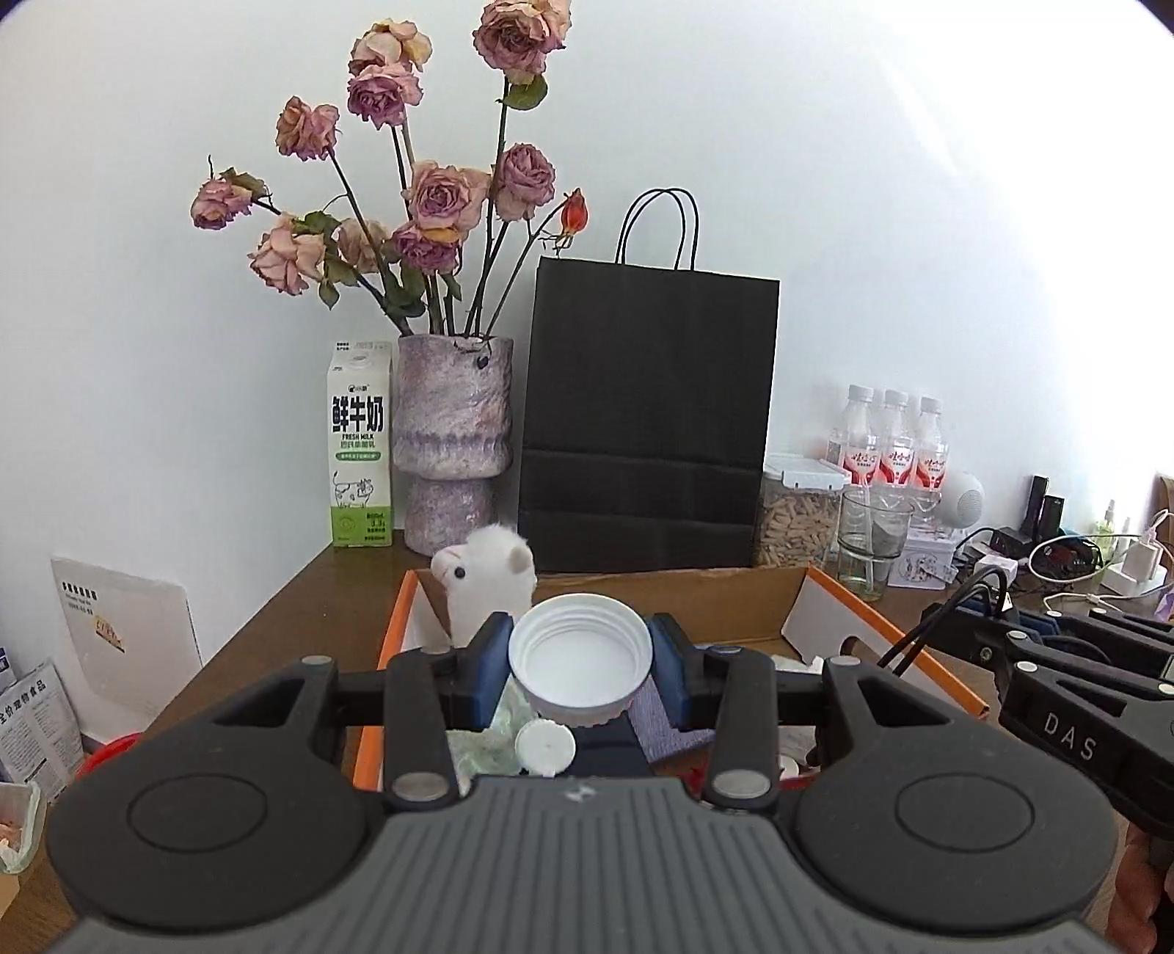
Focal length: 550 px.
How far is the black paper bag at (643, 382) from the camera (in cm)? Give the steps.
Real size ≈ 24.6 cm
Edges: (528, 373), (769, 393)
Apparent size = sqrt((769 - 528)^2 + (393 - 373)^2) = 242 px
Depth = focal length * real size / apparent size = 550 * 24.6 / 242 = 55.9 cm
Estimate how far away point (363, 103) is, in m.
0.330
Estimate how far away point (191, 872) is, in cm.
3.5
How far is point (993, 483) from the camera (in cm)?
68.5
